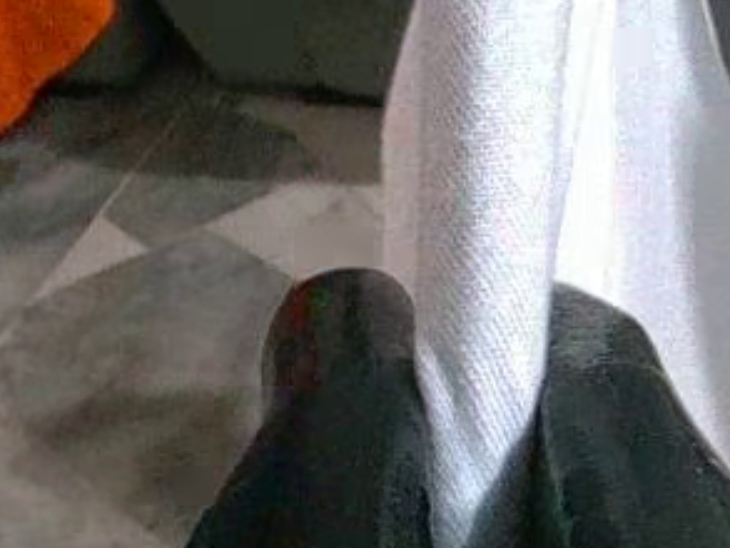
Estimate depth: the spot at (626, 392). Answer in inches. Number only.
3

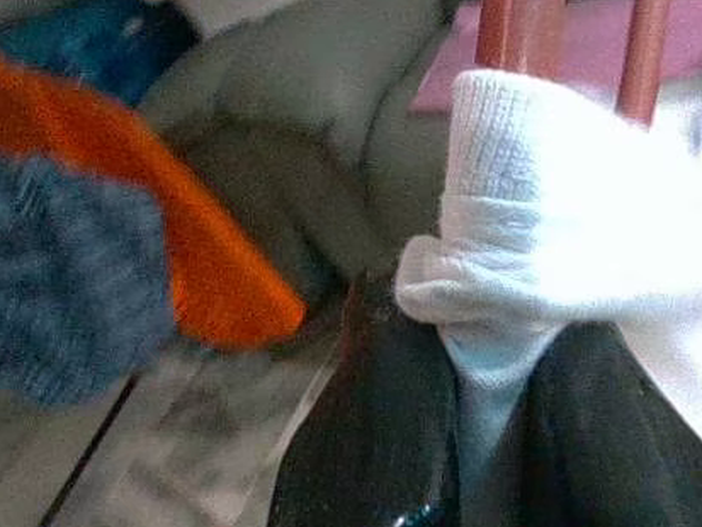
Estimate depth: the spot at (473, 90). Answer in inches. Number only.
3

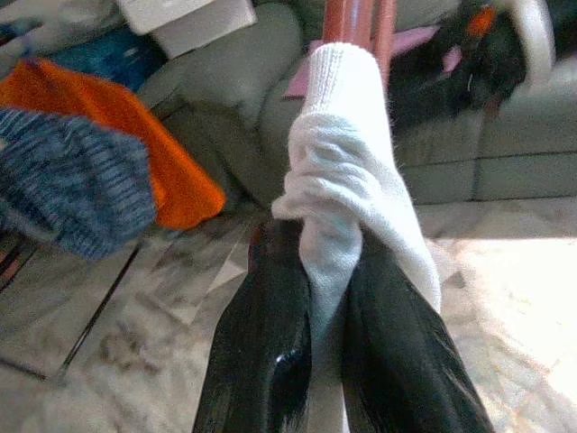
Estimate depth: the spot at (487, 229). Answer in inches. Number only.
40

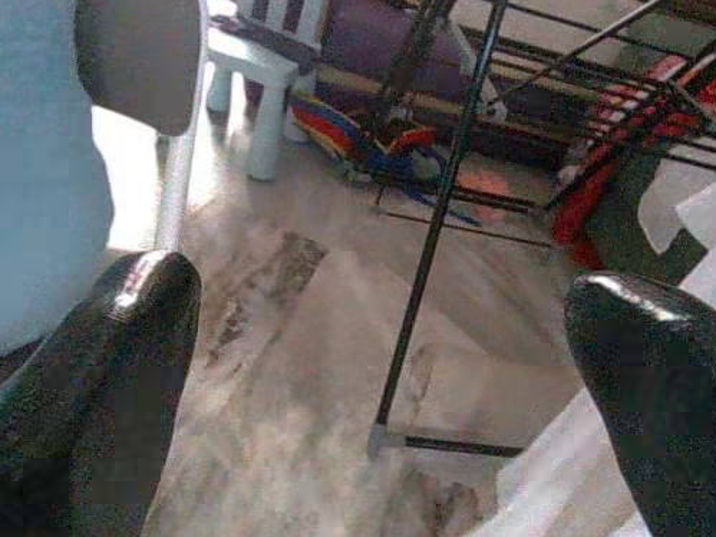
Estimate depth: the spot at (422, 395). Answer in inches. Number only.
40

